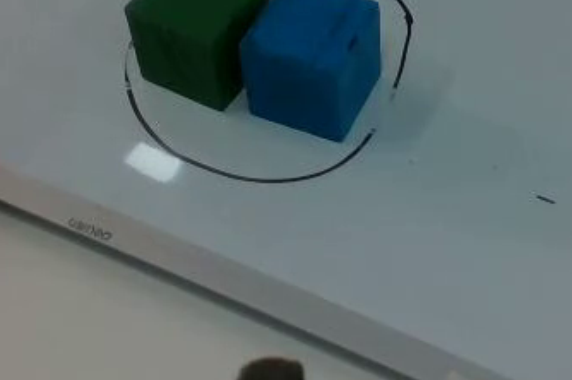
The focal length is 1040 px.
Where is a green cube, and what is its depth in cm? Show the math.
Position in the image: (189, 19)
Edges: (129, 2), (238, 42)
Apparent size = sqrt((238 - 129)**2 + (42 - 2)**2) = 116 px
Real size ~ 5.5 cm
Distance from the camera = focal length * real size / apparent size = 1040 * 5.5 / 116 = 49.3 cm
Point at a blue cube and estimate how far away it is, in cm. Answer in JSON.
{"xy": [310, 52], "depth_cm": 46.0}
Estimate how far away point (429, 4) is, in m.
0.555
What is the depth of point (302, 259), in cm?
45.1
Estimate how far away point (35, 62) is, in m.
0.534
